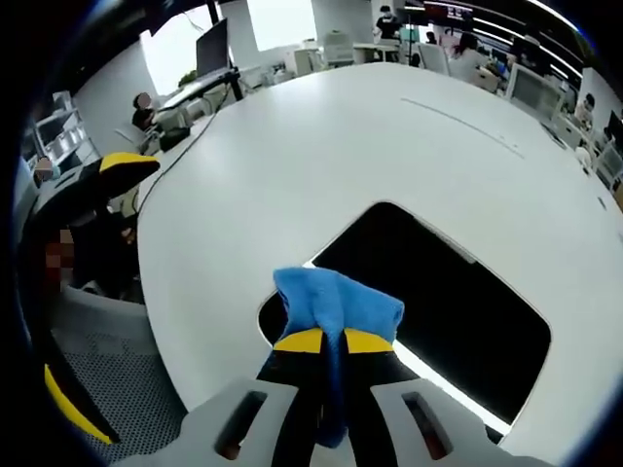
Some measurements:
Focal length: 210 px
estimated depth of pixel [236, 174] - 25.6cm.
lens-to-white table near [292, 165] distance - 24.5cm.
the cloth near [336, 304] distance from lens - 12.0cm.
pixel [291, 156] distance from lens - 25.9cm.
pixel [328, 67] vs pixel [278, 268] nearer camera - Pixel [278, 268].
